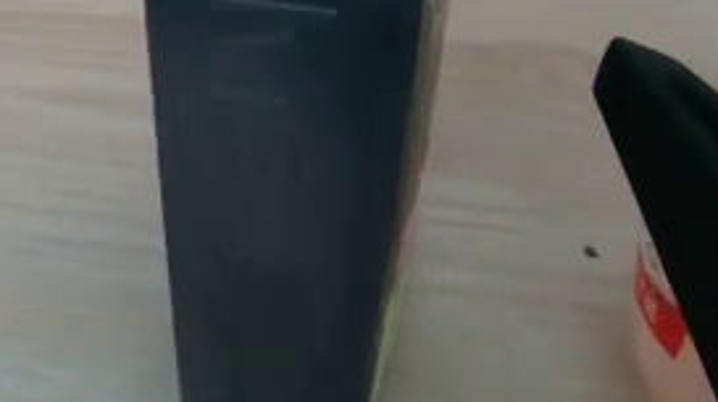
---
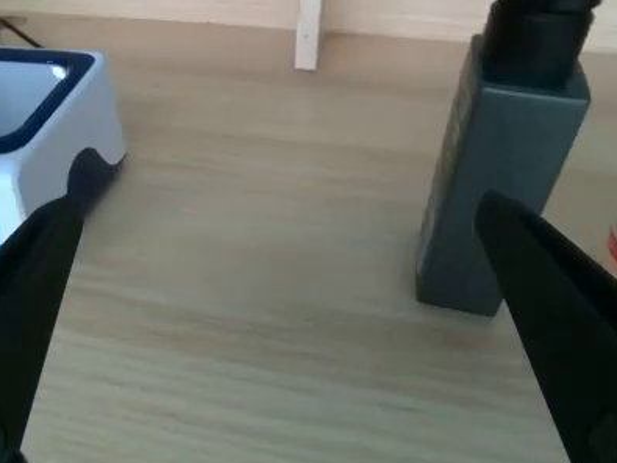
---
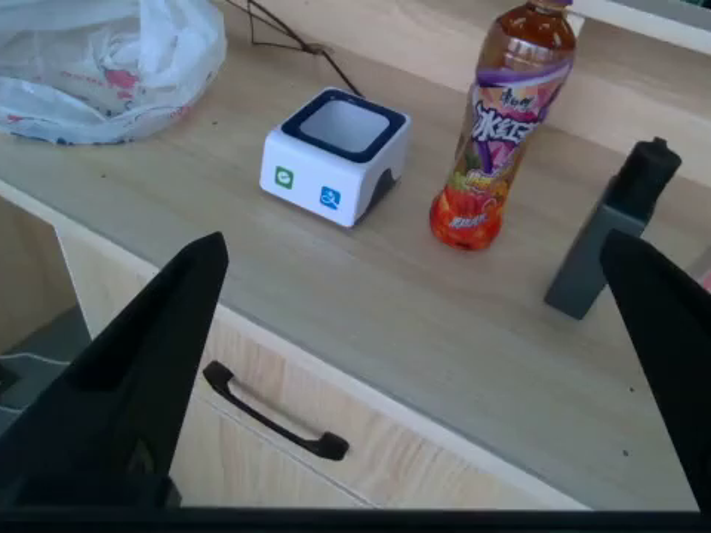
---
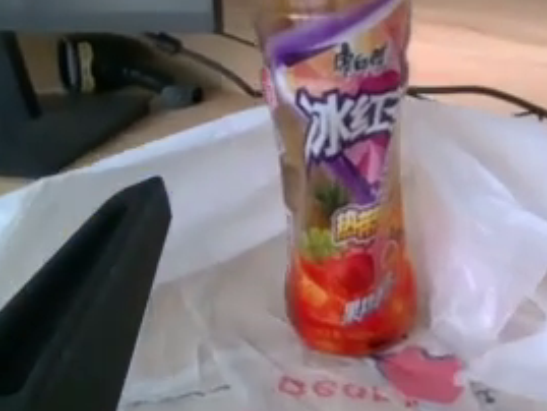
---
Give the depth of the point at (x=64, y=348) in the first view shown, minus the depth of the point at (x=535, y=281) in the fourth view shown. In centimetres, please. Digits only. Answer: -10.1
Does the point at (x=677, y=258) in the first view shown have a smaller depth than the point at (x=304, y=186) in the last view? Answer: Yes.
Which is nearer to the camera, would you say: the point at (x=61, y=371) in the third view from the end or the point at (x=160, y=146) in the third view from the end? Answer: point at (x=61, y=371) in the third view from the end
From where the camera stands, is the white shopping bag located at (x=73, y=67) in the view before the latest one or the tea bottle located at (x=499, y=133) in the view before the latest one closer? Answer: tea bottle
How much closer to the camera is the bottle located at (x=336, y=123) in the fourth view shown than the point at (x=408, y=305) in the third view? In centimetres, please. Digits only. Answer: 11.1
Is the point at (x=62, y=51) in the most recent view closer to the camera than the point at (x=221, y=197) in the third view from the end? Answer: No.
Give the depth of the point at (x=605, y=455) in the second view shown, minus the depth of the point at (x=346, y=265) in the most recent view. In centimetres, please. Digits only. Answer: -21.1
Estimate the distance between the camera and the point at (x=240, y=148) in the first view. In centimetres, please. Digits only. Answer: 10.9
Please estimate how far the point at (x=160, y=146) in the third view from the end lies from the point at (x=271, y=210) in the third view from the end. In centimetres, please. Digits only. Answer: 10.2
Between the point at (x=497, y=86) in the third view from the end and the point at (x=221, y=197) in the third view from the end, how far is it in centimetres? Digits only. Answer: 16.4
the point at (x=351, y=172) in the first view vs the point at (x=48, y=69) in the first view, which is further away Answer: point at (x=48, y=69) in the first view
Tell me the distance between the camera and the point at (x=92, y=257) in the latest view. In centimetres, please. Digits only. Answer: 10.2
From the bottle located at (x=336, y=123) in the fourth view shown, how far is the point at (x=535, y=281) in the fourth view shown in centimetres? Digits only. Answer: 11.1
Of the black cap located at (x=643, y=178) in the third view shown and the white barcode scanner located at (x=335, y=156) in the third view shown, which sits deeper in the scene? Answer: white barcode scanner
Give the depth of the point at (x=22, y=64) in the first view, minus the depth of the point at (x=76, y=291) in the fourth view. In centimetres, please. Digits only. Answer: 14.3
